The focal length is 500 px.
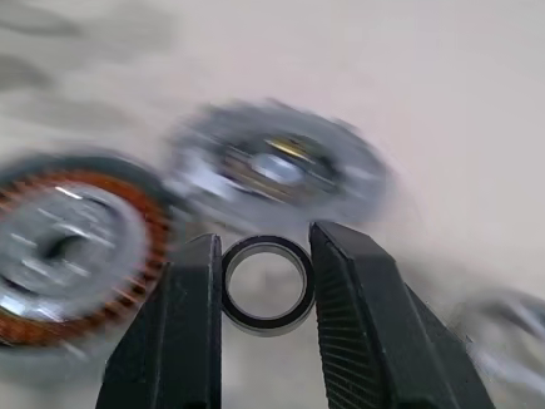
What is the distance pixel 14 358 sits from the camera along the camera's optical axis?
142 millimetres

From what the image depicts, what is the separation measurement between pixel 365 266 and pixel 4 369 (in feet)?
0.40

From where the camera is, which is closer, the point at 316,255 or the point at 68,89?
the point at 316,255

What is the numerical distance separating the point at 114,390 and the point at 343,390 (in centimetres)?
3.4

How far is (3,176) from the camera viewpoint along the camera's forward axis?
182 mm

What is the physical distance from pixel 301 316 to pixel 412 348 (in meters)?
0.04

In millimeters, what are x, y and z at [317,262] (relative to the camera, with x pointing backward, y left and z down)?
(-96, -8, 11)

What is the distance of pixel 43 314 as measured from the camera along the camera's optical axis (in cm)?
14.8

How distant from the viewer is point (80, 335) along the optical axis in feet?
0.48

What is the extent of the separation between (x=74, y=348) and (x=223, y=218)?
69mm

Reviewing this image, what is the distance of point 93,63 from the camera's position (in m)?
0.27

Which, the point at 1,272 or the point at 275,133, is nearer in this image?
the point at 1,272

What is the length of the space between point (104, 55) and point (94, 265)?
0.529 feet

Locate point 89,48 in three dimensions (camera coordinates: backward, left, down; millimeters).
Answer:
(-279, 107, -91)

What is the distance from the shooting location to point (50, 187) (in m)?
0.18

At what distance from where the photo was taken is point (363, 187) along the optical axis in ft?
0.66

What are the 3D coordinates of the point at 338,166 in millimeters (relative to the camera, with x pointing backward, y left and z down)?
(-205, -27, -16)

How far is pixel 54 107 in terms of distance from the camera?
0.783 feet

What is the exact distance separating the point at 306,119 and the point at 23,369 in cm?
14.8

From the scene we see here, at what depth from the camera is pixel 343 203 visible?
7.69 inches

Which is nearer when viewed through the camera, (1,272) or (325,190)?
(1,272)

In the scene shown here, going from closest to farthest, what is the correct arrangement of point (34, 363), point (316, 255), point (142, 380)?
point (142, 380), point (316, 255), point (34, 363)

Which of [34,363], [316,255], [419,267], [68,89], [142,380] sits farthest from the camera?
[68,89]
